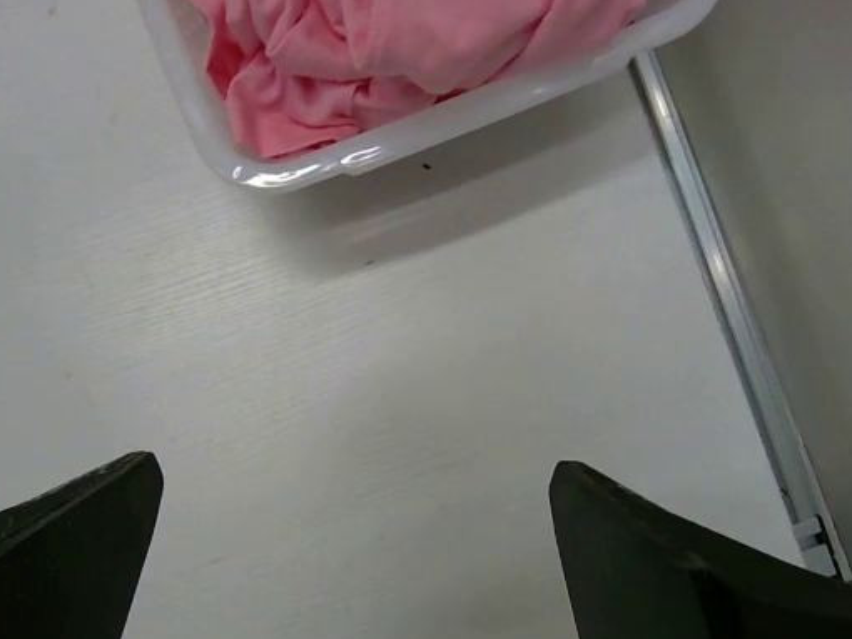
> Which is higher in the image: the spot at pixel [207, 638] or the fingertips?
the fingertips
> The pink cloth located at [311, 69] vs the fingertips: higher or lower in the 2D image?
higher
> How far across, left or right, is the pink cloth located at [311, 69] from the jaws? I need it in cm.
2.6 centimetres to the left
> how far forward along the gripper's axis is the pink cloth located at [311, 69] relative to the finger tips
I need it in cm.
21.8 centimetres
